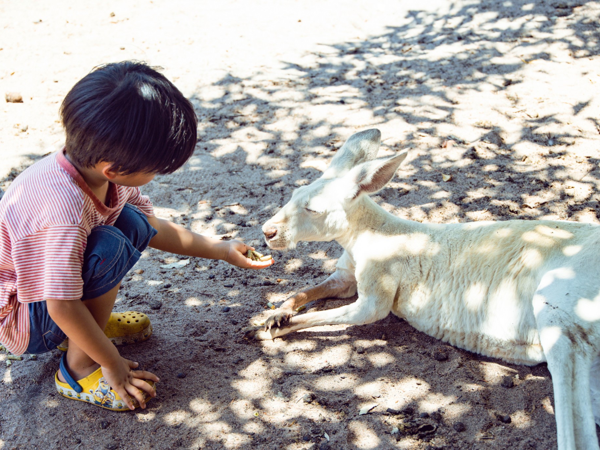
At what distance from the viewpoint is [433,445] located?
1853 mm

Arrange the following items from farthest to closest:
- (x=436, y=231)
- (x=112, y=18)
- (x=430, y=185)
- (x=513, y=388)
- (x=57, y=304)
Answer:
(x=112, y=18) > (x=430, y=185) > (x=436, y=231) > (x=513, y=388) > (x=57, y=304)

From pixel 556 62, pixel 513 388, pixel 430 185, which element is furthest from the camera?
pixel 556 62

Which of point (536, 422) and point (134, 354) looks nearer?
point (536, 422)

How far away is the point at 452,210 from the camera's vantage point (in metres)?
3.43

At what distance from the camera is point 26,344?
208 centimetres

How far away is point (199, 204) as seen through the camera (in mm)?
3785

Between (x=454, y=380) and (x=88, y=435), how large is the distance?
1.51 m

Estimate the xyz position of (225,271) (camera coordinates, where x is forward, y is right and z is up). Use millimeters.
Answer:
(3162, -461, -288)

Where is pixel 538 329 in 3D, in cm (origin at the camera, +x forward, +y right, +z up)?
(199, 95, -41)

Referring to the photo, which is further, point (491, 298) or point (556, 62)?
point (556, 62)

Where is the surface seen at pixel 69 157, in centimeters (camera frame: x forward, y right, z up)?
(193, -87, 26)

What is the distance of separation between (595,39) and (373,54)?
2.33 m

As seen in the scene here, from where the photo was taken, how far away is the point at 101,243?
1.98m

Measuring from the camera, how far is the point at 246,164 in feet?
13.8

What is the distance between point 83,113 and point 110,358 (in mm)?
916

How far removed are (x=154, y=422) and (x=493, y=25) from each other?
587 centimetres

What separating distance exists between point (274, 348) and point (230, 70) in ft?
12.7

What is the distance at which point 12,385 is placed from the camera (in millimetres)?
2222

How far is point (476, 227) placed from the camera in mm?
2549

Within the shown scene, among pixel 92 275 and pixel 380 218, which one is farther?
pixel 380 218

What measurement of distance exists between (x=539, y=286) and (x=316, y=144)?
102 inches

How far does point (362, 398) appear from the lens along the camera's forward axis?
82.7 inches
